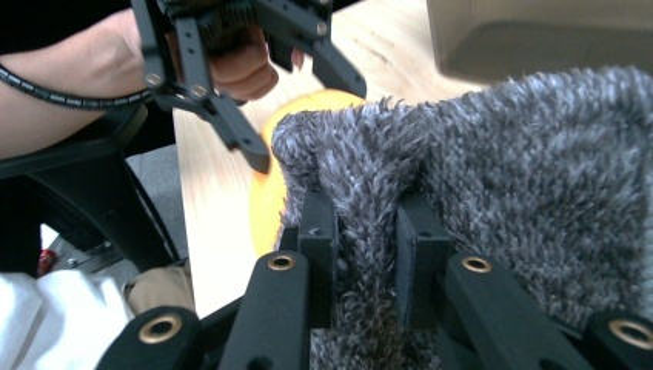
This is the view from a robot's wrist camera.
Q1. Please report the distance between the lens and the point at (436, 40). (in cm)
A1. Somewhere near 33.0 cm.

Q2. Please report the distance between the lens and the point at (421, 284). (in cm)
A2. Somewhere near 7.2 cm.

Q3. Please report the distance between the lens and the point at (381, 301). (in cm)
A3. Somewhere near 8.3 cm.

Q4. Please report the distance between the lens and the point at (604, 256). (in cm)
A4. Somewhere near 9.1 cm.

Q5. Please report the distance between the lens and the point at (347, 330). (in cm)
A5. Somewhere near 8.3 cm.

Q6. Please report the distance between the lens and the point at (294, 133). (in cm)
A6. Somewhere near 8.2 cm.

